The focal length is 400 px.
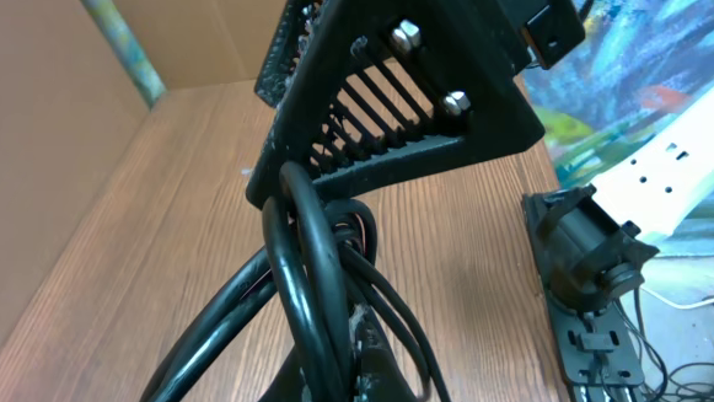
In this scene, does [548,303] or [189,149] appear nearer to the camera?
[548,303]

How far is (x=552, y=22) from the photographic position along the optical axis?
0.110m

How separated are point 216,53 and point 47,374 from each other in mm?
670

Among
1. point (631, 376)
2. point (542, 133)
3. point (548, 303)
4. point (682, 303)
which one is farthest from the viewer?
point (682, 303)

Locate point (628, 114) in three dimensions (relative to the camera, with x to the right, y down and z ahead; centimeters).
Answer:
(64.6, -20.5, 95.3)

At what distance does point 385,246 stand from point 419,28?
48.8 cm

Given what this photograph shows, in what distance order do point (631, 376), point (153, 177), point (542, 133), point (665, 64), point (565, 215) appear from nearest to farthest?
point (542, 133) < point (565, 215) < point (631, 376) < point (153, 177) < point (665, 64)

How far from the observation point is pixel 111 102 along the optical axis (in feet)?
2.610

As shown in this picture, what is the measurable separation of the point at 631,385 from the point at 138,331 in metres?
0.588

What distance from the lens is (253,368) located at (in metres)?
0.484

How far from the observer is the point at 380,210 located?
60.7 cm

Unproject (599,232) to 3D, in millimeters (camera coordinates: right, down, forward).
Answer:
(205, 27, 341)

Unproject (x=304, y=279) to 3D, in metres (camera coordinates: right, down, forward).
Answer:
(-0.010, 0.015, 0.078)

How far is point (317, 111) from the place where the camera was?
103mm

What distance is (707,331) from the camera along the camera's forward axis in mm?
1203

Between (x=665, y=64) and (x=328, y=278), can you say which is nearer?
(x=328, y=278)

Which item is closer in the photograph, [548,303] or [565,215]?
[565,215]

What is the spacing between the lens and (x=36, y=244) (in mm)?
623

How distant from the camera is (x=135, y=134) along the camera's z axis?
85.6 centimetres

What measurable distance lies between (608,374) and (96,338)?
2.068ft

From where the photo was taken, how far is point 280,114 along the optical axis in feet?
0.343

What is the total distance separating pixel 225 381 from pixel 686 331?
1373 millimetres

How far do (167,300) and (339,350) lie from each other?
1.876 feet
